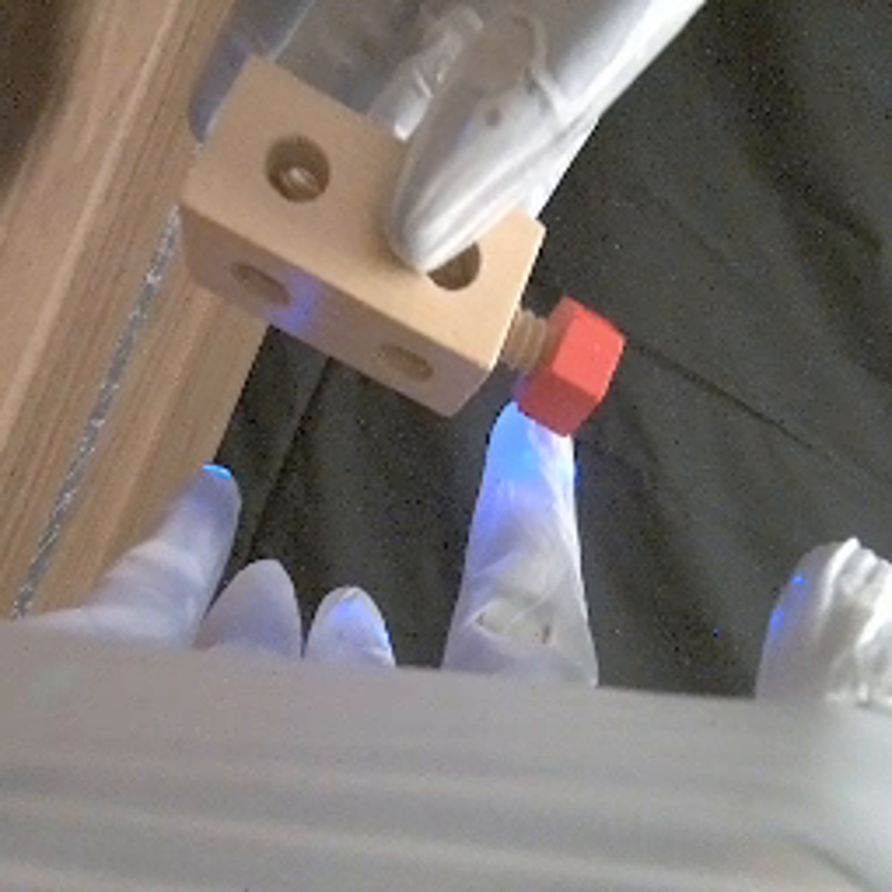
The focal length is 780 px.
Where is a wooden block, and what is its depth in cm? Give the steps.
Pixel: (292, 180)
Edge pixels: (200, 153), (507, 328)
Span in pixels = √((507 - 200)² + (328 - 153)²) = 353 px
True span ≈ 5.7 cm
Depth = focal length · true span / span in pixels = 780 · 5.7 / 353 = 12.6 cm
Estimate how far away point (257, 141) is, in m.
0.126
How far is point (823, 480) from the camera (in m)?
0.671
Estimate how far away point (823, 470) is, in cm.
67.1
